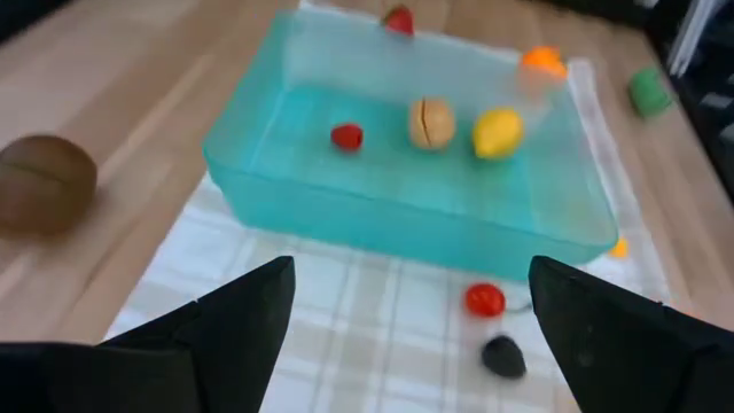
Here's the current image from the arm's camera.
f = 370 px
Checking alignment with the yellow lemon @ 498,127: does the arm go left or right? Use a full sentence.

In the photo, the yellow lemon @ 498,127 is found to the right of the gripper.

wrist cam: the yellow lemon @ 498,127 above or below the jaws' center line, how far
Measure in millimeters. Use a full sentence.

In the gripper's frame, the yellow lemon @ 498,127 sits relative to its pointing line, up or down, at 14 millimeters up.

How big is the gap between the gripper tips and the red strawberry @ 398,18, in millimeters? Use a full sentence.

From the fingertips, the distance to the red strawberry @ 398,18 comes to 377 millimeters.

